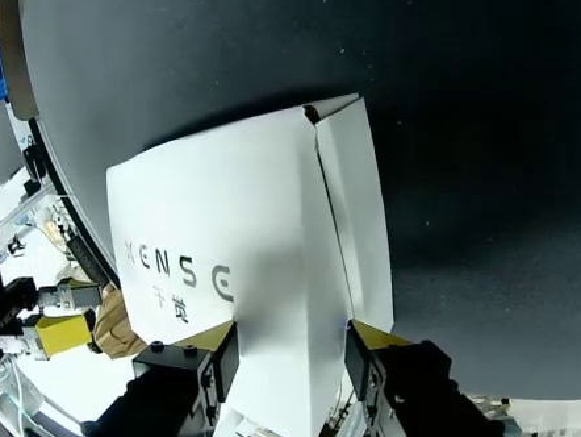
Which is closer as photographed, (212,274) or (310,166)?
(310,166)

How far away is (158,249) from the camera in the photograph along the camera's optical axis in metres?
0.153

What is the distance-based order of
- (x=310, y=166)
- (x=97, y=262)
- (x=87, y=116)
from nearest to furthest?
(x=310, y=166)
(x=87, y=116)
(x=97, y=262)

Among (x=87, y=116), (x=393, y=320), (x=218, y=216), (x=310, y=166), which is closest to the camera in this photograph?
(x=310, y=166)

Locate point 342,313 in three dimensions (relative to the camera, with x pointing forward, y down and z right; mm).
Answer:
(111, 40, 22)

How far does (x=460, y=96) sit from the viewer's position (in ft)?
0.255

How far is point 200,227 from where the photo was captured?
122 millimetres

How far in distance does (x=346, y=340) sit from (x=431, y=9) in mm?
135

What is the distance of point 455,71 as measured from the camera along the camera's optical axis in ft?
0.242

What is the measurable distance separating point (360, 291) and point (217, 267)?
6.4 cm

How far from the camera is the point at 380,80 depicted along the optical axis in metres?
0.092

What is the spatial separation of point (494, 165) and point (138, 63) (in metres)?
0.222

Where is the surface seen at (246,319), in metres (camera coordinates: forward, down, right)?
(0.116, 0.044, -0.020)

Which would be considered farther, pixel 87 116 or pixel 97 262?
pixel 97 262

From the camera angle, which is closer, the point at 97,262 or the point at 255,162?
the point at 255,162

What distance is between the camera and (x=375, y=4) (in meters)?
0.074

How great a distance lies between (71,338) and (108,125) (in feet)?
0.684

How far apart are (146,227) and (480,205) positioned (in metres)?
0.181

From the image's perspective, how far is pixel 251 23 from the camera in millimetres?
103

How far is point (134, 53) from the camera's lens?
0.501ft

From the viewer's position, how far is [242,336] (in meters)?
0.121

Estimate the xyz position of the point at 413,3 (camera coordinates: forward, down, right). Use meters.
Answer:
(0.067, -0.075, 0.042)
